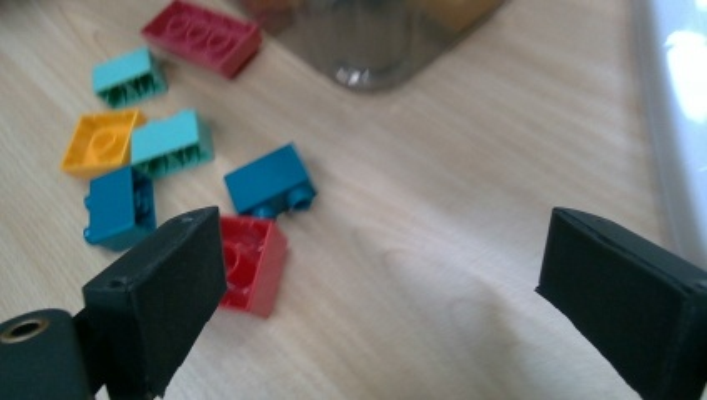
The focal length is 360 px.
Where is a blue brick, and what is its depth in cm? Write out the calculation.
Location: (270, 189)
Opposite edges: (236, 206), (305, 173)
Apparent size = sqrt((305 - 236)^2 + (206 - 173)^2) = 76 px
Real size ≈ 2.9 cm
Depth = focal length * real size / apparent size = 360 * 2.9 / 76 = 13.7 cm
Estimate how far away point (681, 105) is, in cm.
13.5
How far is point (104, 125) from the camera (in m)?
0.179
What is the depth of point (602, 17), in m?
0.174
